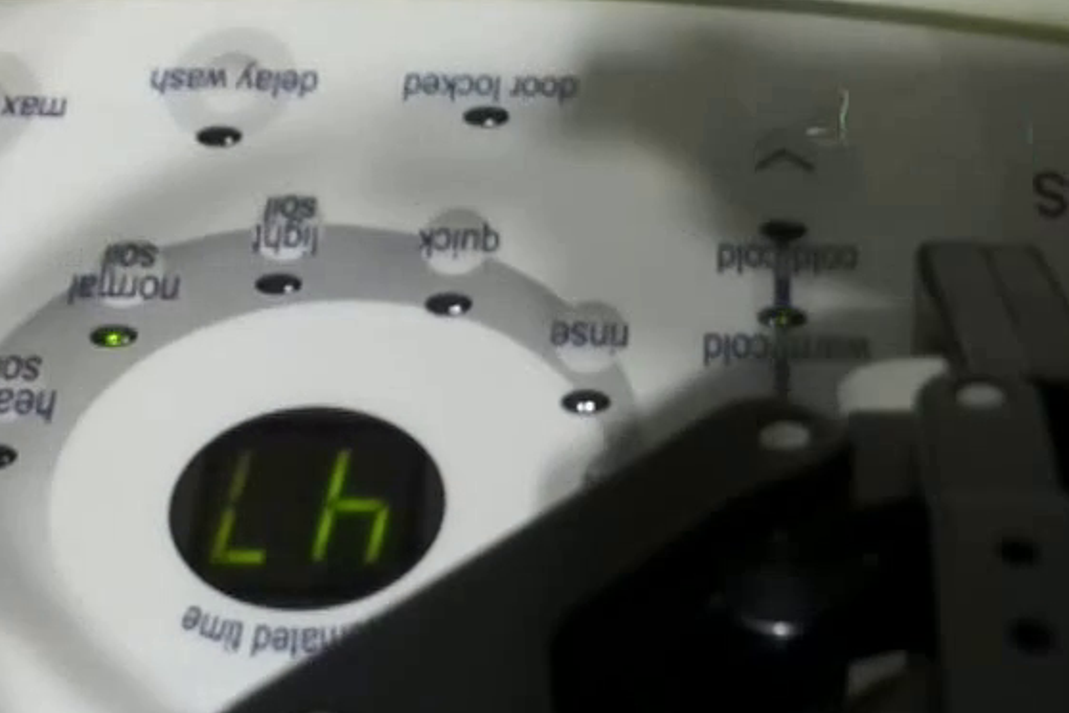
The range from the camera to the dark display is 0.176 m.
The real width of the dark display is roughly 0.034 m.
